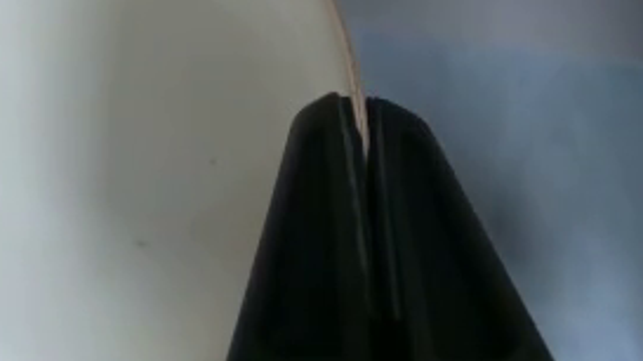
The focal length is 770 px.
As far as I can tell, point (43, 175) is 0.178 m from the camera.
As far as I can tell, point (57, 149) is 0.177 m from the camera.
As far as I can tell, point (498, 182) is 0.867 m from the camera.
As far as I can tell, point (215, 225) is 0.170 m from the camera.
As far as I can tell, point (535, 218) is 0.860 m from the camera.
As far as I can tell, point (260, 97) is 0.164 m from the camera.
In this image, the depth of point (375, 50) is roughly 0.886 m.
